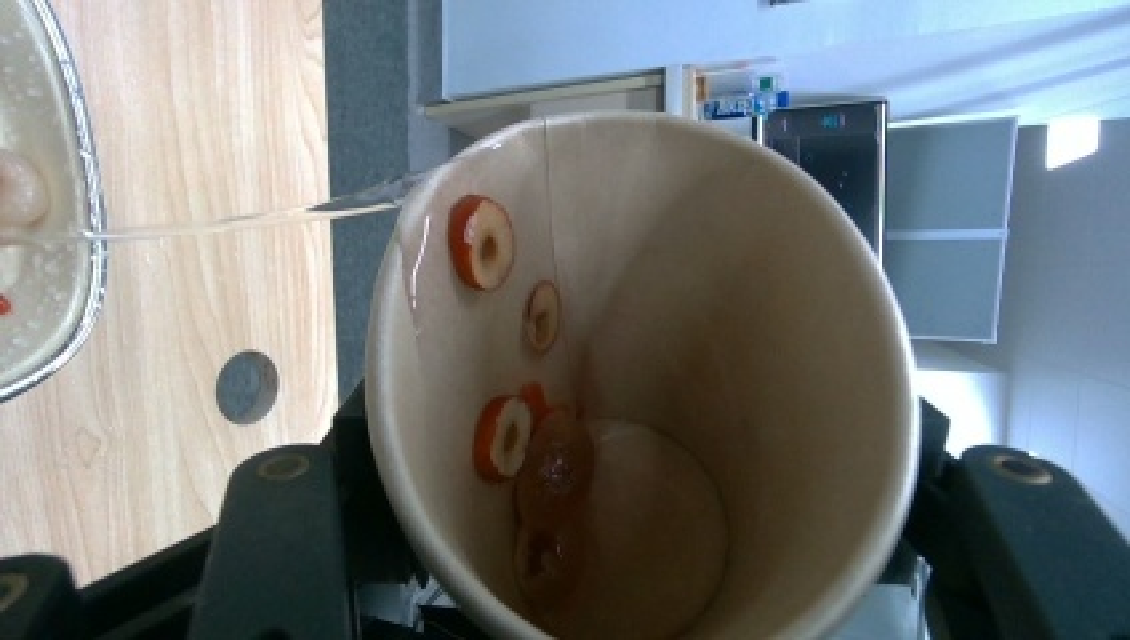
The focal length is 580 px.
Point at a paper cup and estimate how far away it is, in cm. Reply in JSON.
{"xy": [744, 332], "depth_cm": 12.1}
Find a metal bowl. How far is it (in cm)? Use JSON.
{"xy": [73, 201], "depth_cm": 18.0}
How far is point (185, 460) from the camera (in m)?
0.35
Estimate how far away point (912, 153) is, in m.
1.76
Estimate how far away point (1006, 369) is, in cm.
242.3
